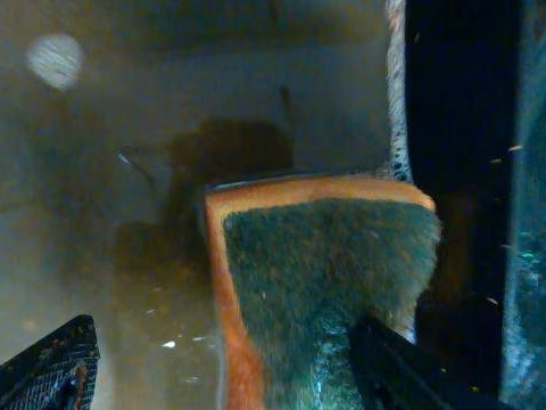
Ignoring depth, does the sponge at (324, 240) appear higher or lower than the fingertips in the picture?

Higher

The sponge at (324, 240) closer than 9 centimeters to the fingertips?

Yes

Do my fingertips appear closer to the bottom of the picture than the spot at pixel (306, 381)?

No

